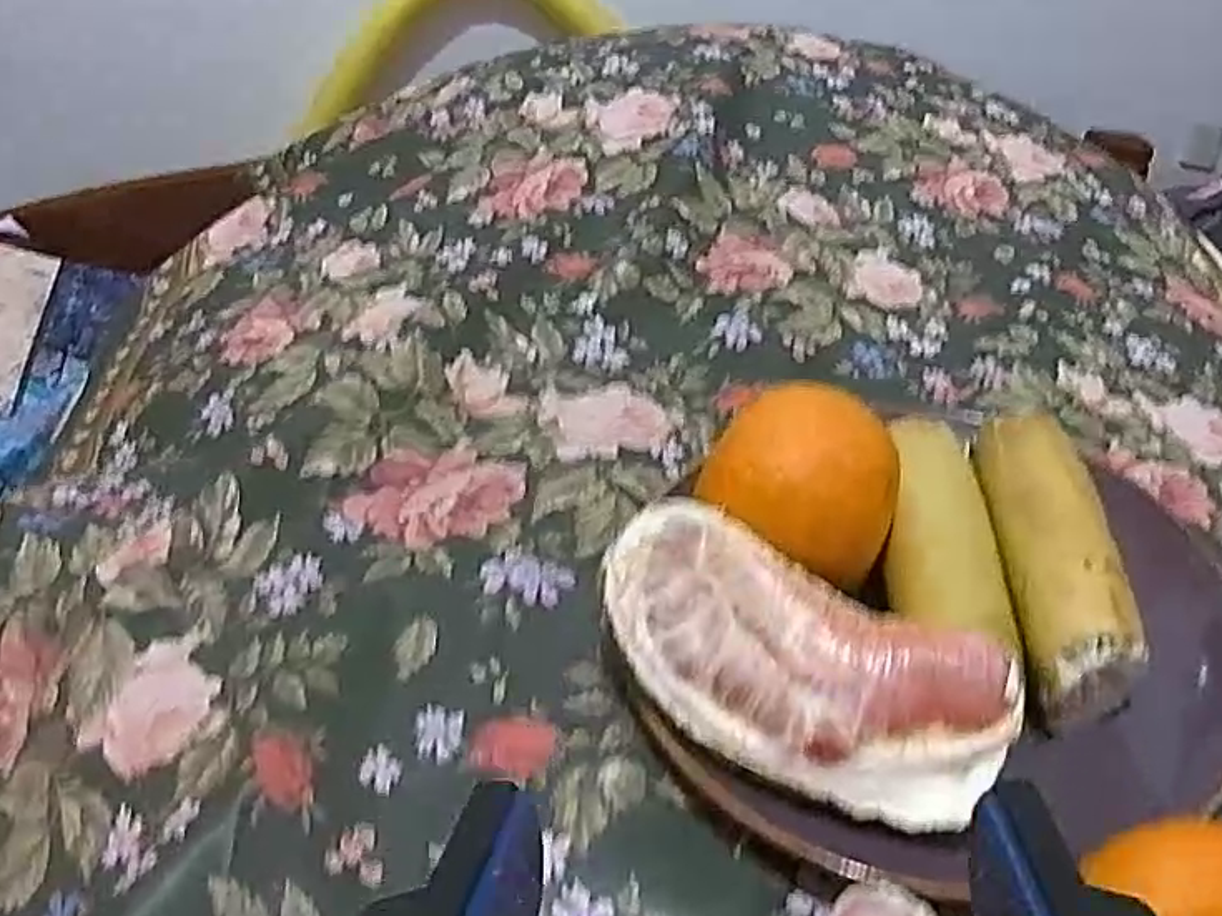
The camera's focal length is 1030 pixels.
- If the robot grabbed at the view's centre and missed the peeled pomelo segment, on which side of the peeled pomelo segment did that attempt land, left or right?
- Left
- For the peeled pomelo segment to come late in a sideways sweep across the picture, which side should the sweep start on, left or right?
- Left
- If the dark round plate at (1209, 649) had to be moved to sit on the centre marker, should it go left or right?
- Left
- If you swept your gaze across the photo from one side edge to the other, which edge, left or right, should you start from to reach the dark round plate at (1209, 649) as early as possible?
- Right
